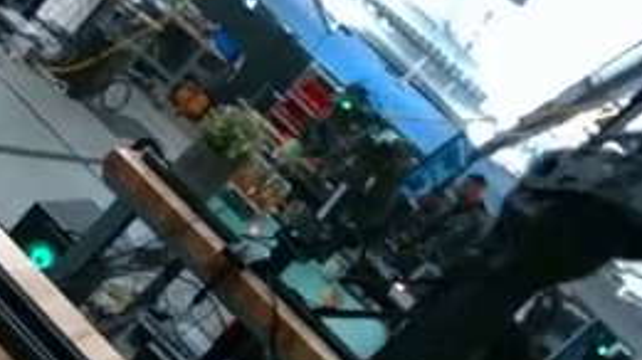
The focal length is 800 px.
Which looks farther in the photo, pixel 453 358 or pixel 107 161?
pixel 107 161

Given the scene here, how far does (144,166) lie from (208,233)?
217 mm

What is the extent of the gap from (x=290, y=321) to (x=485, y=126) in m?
3.836

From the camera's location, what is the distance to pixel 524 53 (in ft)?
18.007

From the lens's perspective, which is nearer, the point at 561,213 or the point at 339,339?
the point at 561,213

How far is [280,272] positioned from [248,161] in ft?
1.107

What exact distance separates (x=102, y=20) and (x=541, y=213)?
17.188ft

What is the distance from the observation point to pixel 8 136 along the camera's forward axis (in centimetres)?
414.0

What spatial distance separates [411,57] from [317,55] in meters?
0.581

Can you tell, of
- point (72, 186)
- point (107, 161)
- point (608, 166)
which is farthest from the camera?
point (72, 186)

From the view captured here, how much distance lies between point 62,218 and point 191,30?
11.120ft

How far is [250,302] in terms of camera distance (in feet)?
5.395

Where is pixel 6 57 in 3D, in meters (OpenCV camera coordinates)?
(-2.142, -0.853, 5.283)

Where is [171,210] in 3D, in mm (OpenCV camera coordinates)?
(-317, 64, 1676)

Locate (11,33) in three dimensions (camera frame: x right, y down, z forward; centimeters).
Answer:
(-217.3, -105.2, 546.6)

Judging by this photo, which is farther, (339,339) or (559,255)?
(339,339)

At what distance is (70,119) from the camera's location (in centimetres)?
530.8

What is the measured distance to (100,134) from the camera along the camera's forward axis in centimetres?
554.2

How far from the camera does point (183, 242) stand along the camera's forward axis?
167.1cm

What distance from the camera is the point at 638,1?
4558 mm

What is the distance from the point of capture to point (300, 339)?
5.274 feet

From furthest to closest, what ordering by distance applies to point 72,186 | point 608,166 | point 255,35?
1. point 255,35
2. point 72,186
3. point 608,166

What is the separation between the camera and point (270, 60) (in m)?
5.400
